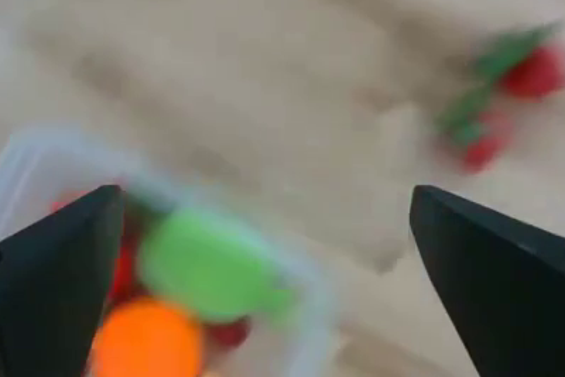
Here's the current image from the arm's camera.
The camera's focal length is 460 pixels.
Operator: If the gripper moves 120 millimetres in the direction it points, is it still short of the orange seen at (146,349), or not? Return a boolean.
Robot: false
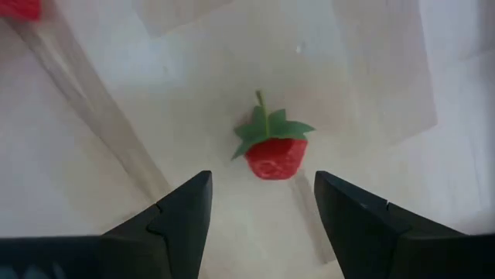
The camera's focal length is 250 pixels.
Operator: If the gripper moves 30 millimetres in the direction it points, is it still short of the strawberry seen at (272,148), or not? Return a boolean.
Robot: false
